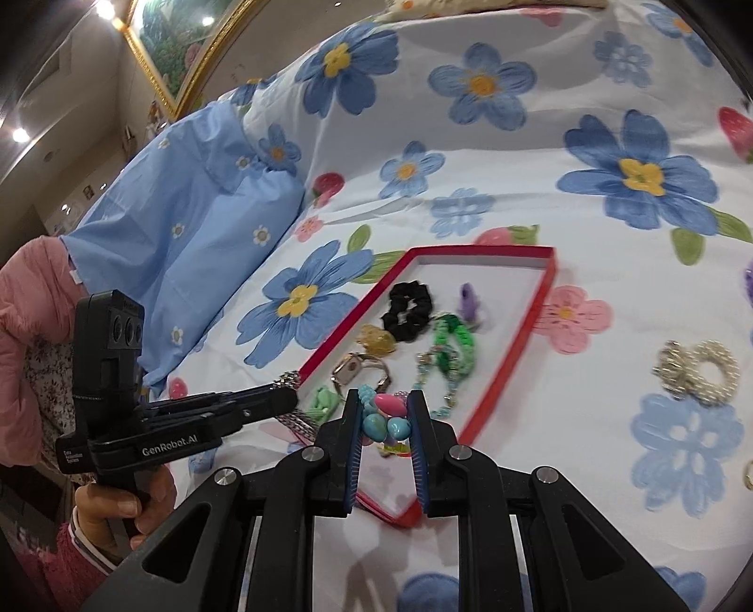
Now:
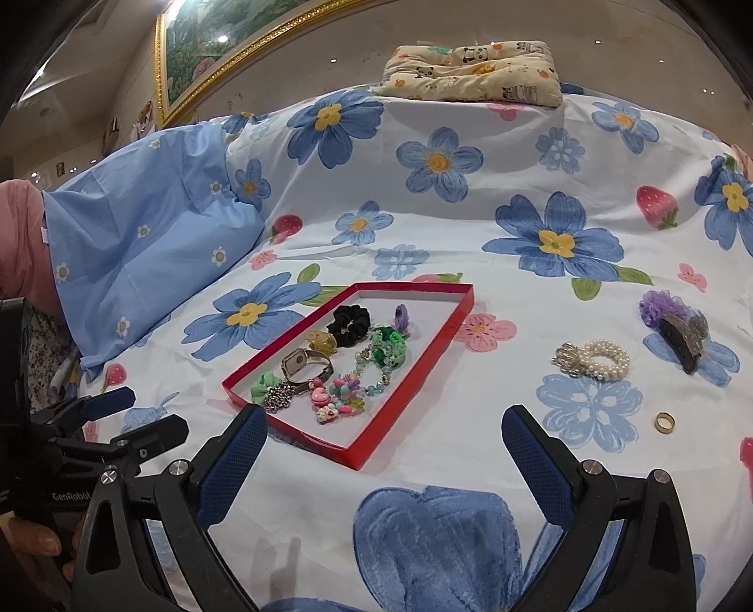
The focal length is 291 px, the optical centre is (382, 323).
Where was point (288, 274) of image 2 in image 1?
[337, 243]
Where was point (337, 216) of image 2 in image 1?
[380, 165]
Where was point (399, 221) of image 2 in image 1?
[452, 160]
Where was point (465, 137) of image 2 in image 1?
[506, 51]
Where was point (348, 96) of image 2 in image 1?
[352, 33]
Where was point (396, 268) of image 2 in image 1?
[458, 220]
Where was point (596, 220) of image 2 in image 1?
[681, 146]
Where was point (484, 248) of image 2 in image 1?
[559, 186]
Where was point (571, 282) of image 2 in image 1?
[670, 237]
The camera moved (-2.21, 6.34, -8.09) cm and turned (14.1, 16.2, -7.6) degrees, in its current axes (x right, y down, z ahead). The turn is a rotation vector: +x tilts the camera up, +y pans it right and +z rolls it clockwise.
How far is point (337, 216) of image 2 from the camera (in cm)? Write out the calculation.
Same point in image 1: (380, 165)
Lens distortion: too large to triangulate
Depth by eye ~ 68.5 cm
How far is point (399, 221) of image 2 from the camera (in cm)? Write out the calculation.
Same point in image 1: (452, 160)
Lens distortion: too large to triangulate
Depth by eye ~ 61.2 cm
